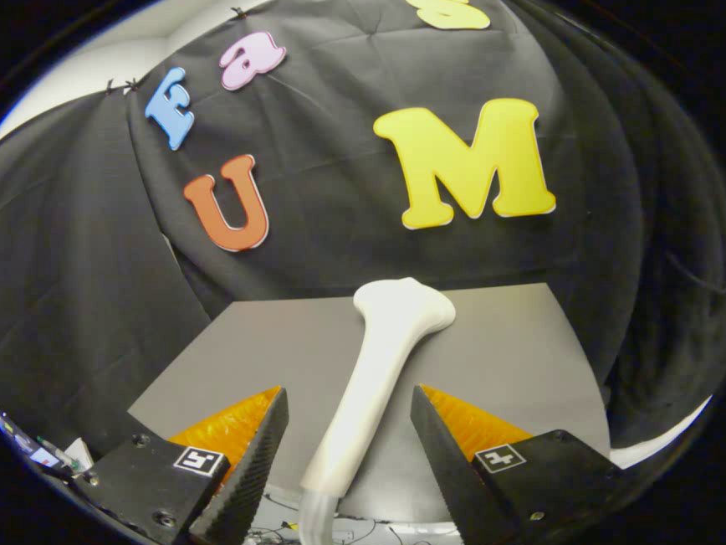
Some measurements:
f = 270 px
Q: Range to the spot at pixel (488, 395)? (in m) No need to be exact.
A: 0.20 metres.
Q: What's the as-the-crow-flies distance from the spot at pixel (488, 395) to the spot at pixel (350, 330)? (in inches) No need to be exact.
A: 7 inches.
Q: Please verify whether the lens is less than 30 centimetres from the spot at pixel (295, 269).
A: No.
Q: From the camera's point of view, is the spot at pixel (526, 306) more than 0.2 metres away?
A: Yes.
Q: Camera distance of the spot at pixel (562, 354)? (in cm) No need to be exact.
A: 21 centimetres.
